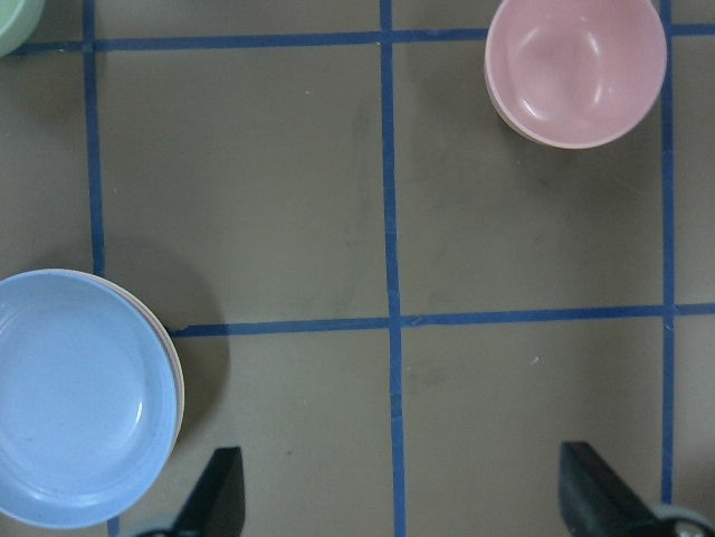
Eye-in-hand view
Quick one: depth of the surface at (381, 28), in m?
Seen from the camera, the surface at (381, 28) lies at a depth of 0.441 m.
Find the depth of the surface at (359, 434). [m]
The estimated depth of the surface at (359, 434) from the camera is 0.466 m.
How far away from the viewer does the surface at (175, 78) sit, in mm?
Looking through the camera, the surface at (175, 78) is about 443 mm away.
